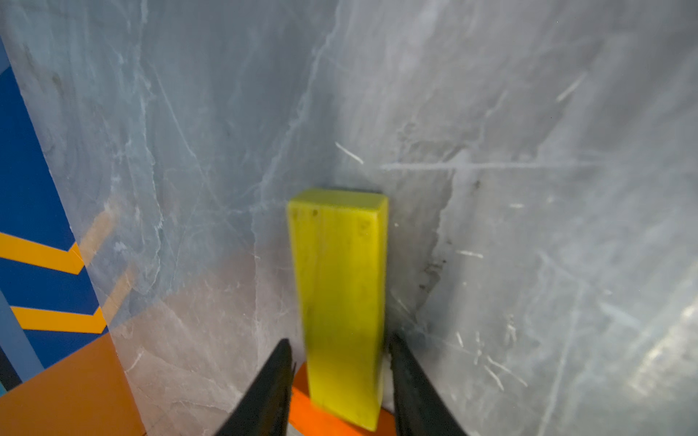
extra depth of pixel x=89, y=229 over pixel x=377, y=285 (centimetres): 14.4
depth of the yellow block at x=340, y=287 (centimetres): 8.0
depth to pixel x=362, y=27 (centimetres): 6.9
farther from camera (pixel x=491, y=228 vs the orange block at x=321, y=419): orange block at x=321, y=419
3D distance between the yellow block at x=340, y=287 and the orange block at x=321, y=419 (centimetres): 7.2
